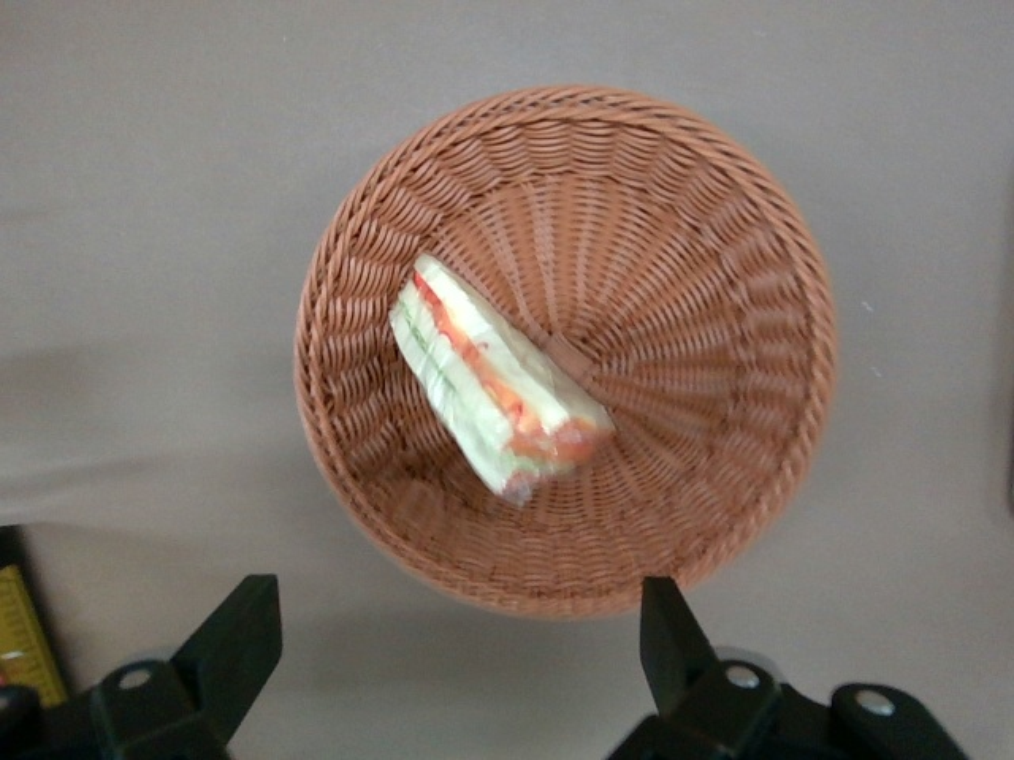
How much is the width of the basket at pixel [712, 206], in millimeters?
about 288 mm
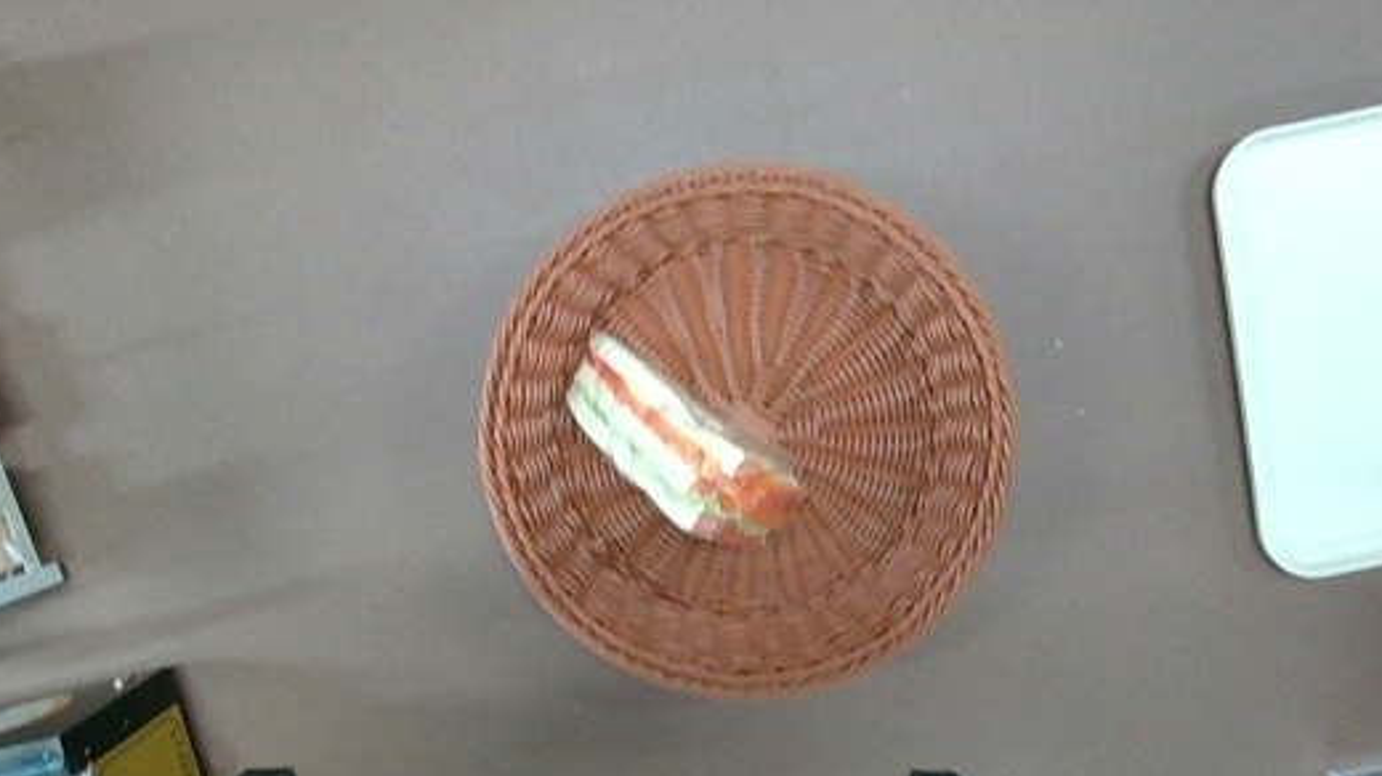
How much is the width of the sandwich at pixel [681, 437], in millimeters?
about 50 mm
